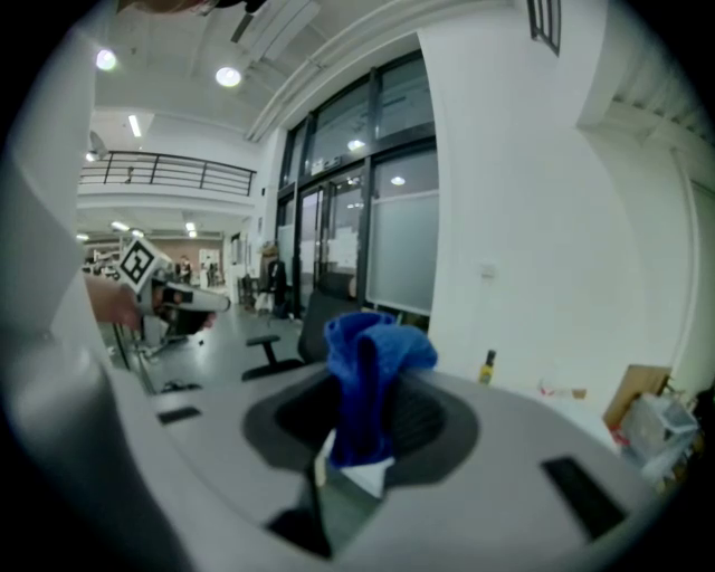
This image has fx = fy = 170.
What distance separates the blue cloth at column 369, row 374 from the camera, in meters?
Looks like 0.093 m.
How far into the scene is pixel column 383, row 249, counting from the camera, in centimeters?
It's roughly 195.0 cm from the lens.
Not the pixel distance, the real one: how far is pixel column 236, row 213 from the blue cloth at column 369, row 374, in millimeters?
My estimate is 5138 mm.
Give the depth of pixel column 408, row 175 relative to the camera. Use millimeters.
Approximately 1690 mm.
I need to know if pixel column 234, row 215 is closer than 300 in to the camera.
Yes.
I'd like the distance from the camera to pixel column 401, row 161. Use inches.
Somewhere near 68.1 in.
